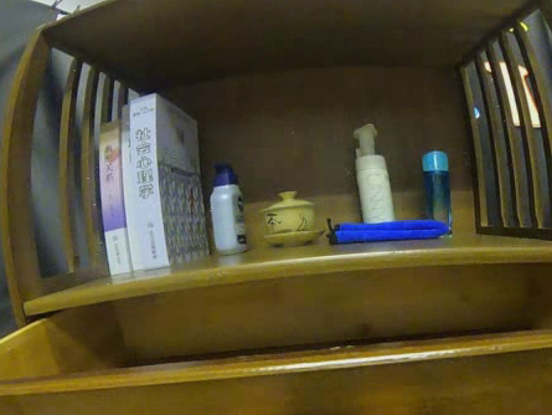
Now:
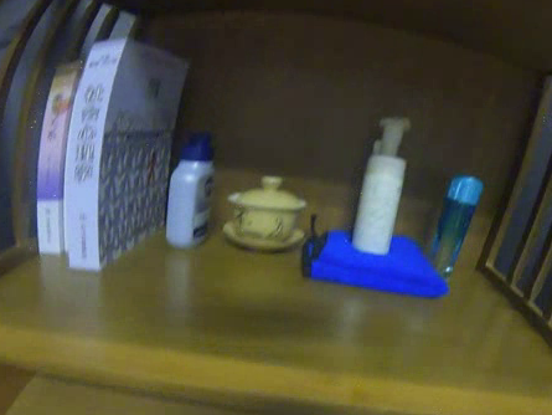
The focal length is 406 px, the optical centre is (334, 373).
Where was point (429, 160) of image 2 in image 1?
[404, 160]
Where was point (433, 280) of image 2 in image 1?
[435, 225]
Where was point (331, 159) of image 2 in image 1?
[328, 177]
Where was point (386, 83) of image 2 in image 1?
[349, 109]
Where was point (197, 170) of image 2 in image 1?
[229, 191]
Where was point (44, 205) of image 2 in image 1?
[111, 234]
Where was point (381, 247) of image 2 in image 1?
[387, 219]
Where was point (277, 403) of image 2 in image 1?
[332, 267]
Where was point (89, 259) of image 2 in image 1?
[160, 258]
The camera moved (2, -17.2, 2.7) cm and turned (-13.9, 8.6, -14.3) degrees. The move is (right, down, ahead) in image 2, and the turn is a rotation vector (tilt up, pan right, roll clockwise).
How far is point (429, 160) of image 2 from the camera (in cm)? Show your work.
Same point in image 1: (404, 160)
Lens distortion: too large to triangulate
Estimated depth ≈ 43.6 cm
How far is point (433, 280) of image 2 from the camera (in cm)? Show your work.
Same point in image 1: (435, 225)
Lens distortion: too large to triangulate
Estimated depth ≈ 37.7 cm
